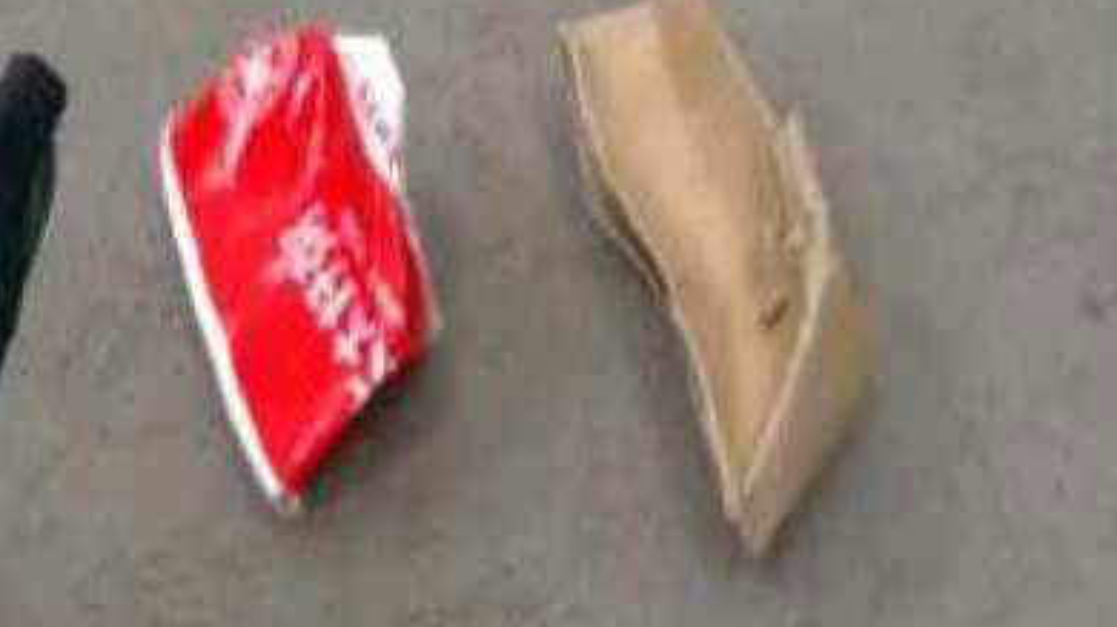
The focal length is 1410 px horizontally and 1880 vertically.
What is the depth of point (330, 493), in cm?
49.8
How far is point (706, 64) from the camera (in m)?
0.58
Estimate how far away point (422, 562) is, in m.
0.48
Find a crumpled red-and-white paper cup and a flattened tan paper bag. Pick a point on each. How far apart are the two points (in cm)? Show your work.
Crumpled red-and-white paper cup: at (299, 256), depth ~ 51.5 cm
Flattened tan paper bag: at (734, 267), depth ~ 52.2 cm
Gap in the image plane ~ 16.0 cm
Depth gap = 52.2 - 51.5 = 0.7 cm
Distance = sqrt(gap in the image plane**2 + depth gap**2) = sqrt(16.0**2 + 0.7**2) = 16.0 cm
